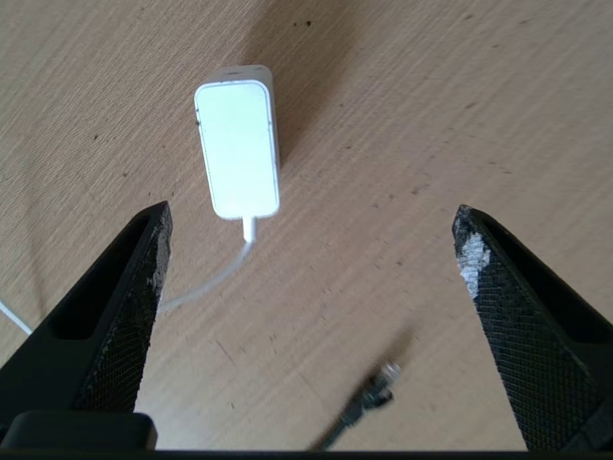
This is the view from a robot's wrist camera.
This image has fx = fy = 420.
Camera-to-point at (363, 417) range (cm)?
25.4
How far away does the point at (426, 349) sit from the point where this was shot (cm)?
24.7
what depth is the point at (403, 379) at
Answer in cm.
25.0
